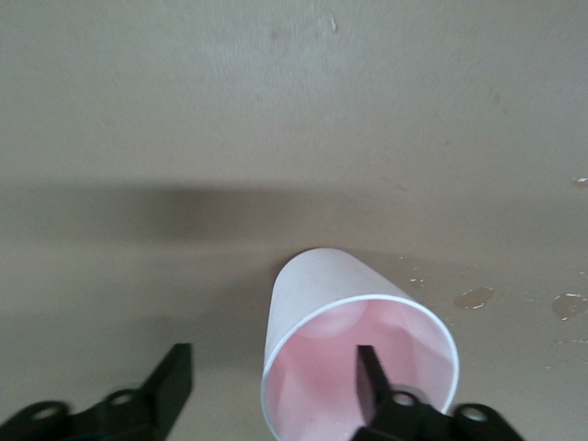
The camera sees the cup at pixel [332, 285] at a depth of 0.146 m.
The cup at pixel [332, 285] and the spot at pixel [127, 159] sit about 0.117 m from each other.
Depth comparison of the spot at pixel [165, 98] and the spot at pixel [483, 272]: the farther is the spot at pixel [483, 272].
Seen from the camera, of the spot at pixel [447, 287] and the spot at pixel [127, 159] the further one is the spot at pixel [447, 287].
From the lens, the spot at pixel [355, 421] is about 0.157 m away.
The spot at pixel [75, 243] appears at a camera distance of 0.182 m.
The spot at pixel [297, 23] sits 0.169 m from the camera.
